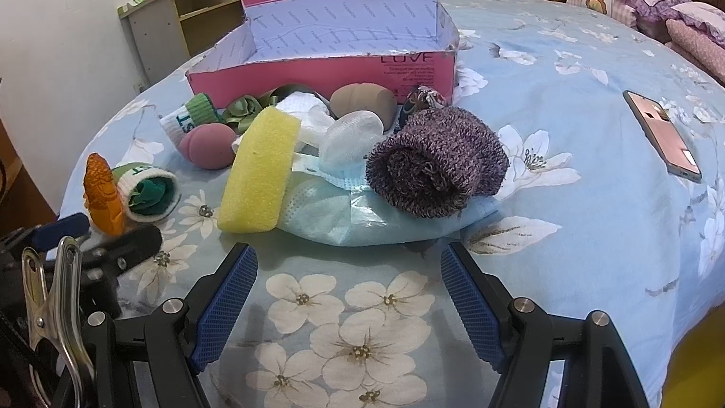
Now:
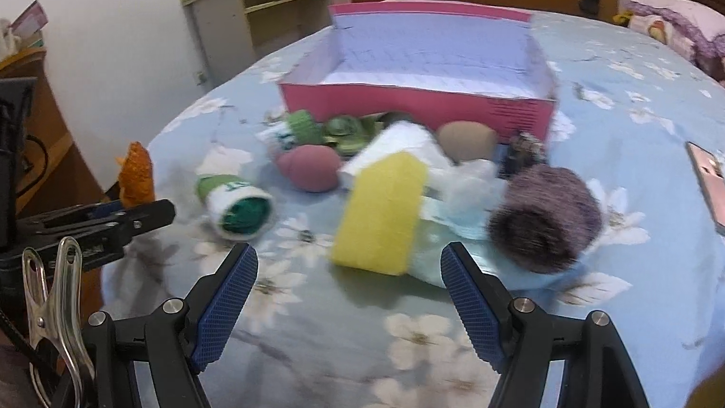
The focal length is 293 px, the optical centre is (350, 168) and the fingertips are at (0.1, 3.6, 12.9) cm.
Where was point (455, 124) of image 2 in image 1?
[346, 87]
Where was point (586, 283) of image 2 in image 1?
[503, 229]
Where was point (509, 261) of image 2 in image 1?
[398, 209]
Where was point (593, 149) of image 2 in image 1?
[508, 100]
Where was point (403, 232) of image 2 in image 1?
[272, 185]
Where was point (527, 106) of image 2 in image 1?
[423, 60]
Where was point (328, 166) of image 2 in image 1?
[224, 142]
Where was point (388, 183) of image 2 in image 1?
[254, 137]
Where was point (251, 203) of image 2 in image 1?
[153, 182]
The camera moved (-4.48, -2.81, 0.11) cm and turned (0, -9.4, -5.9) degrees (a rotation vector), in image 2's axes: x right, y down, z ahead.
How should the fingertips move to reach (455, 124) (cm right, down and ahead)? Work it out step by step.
Same point in image 1: (346, 87)
Lens distortion: too large to triangulate
Estimated depth ≈ 23.2 cm
Right of the camera ≈ 8.7 cm
Down from the camera ≈ -3.7 cm
From the fingertips = (right, down, depth) − fingertips = (8.7, -3.7, 23.2) − (0.1, 3.6, 12.9) = (8.6, -7.3, 10.3) cm
Between the fingers? no
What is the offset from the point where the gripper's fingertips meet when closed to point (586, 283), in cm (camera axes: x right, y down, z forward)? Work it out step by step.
Same point in image 1: (503, 229)
Lens distortion: too large to triangulate
Estimated depth ≈ 12.7 cm
Right of the camera ≈ 14.7 cm
Down from the camera ≈ 7.1 cm
From the fingertips = (right, down, depth) − fingertips = (14.7, 7.1, 12.7) − (0.1, 3.6, 12.9) = (14.6, 3.5, -0.2) cm
Between the fingers? no
